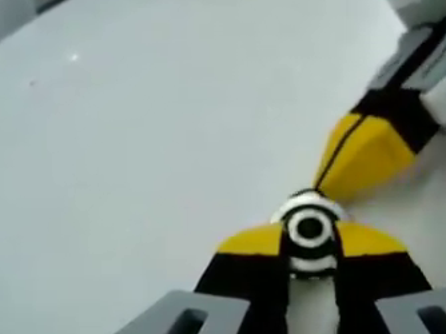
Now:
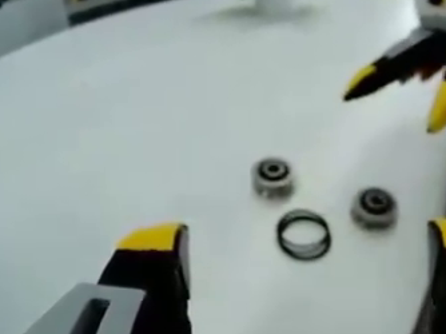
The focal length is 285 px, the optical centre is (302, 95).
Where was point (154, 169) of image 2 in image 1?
[103, 222]
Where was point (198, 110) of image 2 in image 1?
[168, 100]
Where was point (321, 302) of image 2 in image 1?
out of view
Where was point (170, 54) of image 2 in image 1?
[137, 22]
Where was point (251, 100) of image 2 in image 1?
[250, 73]
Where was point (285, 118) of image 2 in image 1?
[307, 98]
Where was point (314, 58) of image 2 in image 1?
[329, 3]
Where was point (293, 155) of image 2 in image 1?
hidden
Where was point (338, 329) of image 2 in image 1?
out of view
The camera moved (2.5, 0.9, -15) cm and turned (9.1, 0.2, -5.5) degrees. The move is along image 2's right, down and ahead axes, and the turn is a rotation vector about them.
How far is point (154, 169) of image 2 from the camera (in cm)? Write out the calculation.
Same point in image 1: (103, 222)
Lens distortion: too large to triangulate
Depth by eye ≈ 27.2 cm
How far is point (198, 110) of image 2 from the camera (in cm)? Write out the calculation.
Same point in image 1: (168, 100)
Lens distortion: too large to triangulate
Depth by eye ≈ 38.1 cm
